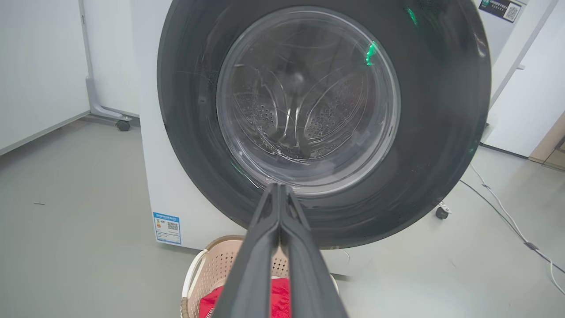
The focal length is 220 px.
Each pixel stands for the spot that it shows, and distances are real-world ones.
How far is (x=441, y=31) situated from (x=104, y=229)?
0.752 meters

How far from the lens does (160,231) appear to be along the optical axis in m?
0.507

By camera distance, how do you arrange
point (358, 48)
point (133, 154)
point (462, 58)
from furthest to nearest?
point (133, 154)
point (358, 48)
point (462, 58)

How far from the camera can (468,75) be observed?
247 mm

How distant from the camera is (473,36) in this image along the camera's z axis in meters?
0.232

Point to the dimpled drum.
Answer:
(326, 123)

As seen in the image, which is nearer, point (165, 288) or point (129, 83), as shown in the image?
point (165, 288)

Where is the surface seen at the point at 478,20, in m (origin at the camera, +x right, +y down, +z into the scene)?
(0.215, -0.164, 0.224)

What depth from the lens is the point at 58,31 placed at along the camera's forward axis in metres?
0.690

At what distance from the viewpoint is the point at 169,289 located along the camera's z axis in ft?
1.488

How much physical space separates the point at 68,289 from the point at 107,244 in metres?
0.114

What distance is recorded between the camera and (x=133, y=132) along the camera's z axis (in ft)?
3.031

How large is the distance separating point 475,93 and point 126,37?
1070mm

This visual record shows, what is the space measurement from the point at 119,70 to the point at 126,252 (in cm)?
75.6

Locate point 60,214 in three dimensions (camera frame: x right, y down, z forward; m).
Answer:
(-0.553, 0.114, 0.505)

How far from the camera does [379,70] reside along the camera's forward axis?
338 mm

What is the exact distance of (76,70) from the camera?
795 mm

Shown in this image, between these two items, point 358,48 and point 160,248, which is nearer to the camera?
point 358,48
